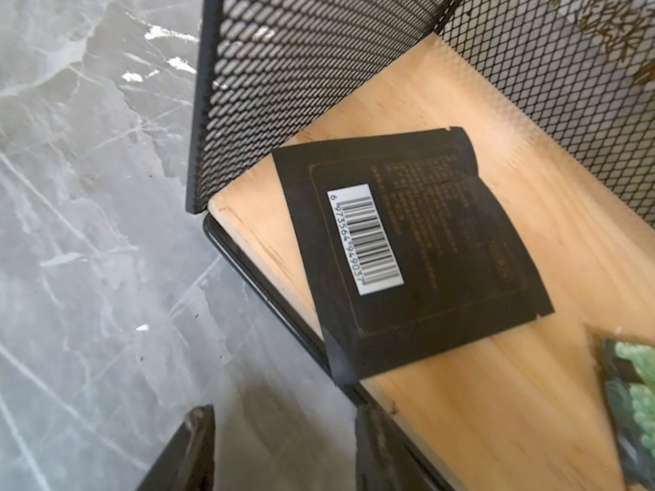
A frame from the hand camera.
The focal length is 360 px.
Question: camera to point (322, 310) distance pls
Roughly is fine.
Answer: 12 cm

Question: Which is further into the scene, point (290, 370) or point (613, 255)?
Answer: point (613, 255)

Question: Tell me the distance from the viewpoint to point (94, 223). Roughly is fine.
Answer: 11 cm

Question: Tell me the distance between point (254, 156) and point (83, 264). Roughly is fine.
Answer: 6 cm

